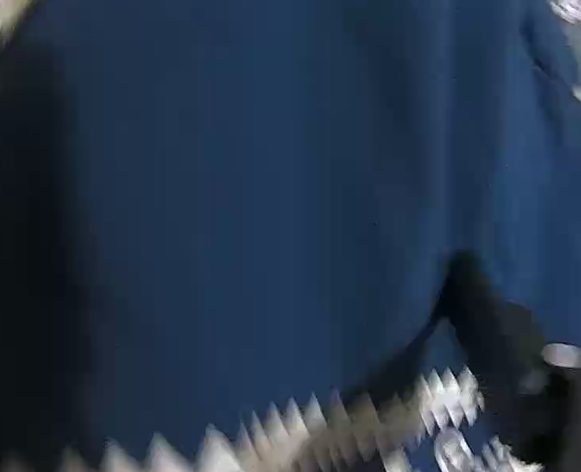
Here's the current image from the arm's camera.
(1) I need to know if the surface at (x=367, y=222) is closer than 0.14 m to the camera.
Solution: Yes
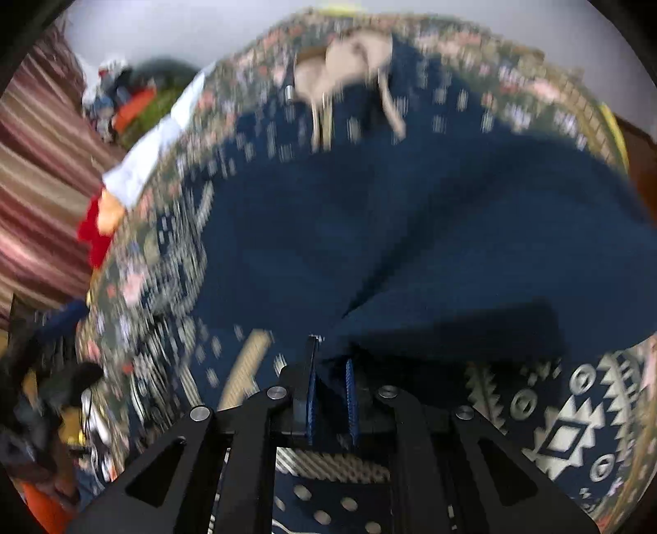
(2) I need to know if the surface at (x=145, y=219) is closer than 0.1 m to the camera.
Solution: No
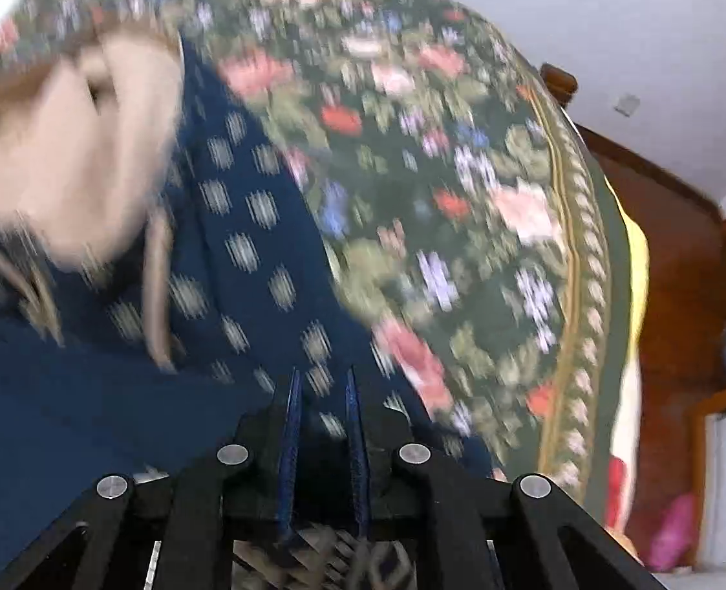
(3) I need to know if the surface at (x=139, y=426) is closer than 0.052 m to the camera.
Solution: No
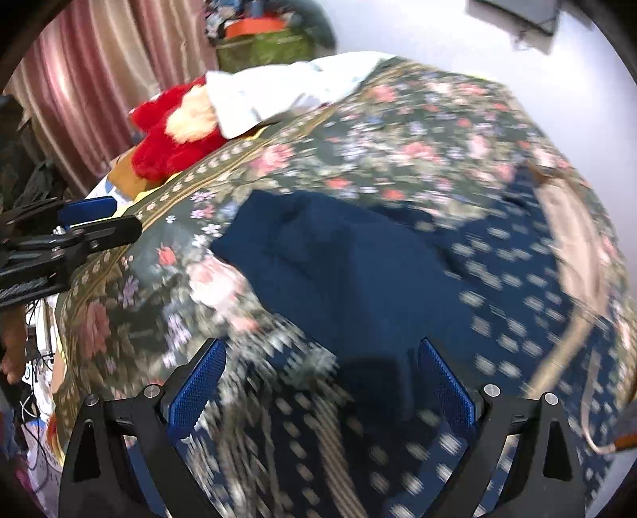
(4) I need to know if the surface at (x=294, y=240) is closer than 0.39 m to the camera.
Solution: Yes
